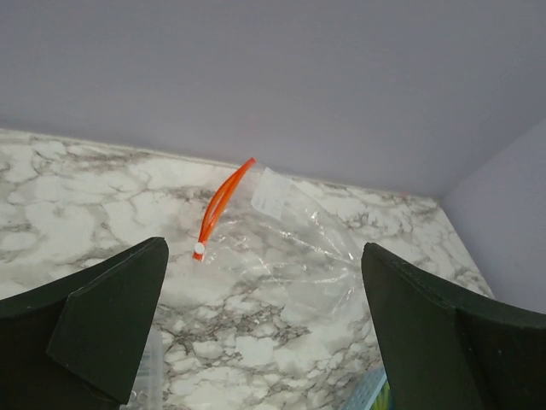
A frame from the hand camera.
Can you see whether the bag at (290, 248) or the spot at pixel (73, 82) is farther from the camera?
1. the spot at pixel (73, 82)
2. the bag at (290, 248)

2

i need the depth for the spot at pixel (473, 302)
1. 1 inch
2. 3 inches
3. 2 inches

2

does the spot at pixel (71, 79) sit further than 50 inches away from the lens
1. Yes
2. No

2

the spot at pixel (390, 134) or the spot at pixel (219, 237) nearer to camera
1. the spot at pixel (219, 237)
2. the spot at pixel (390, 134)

1

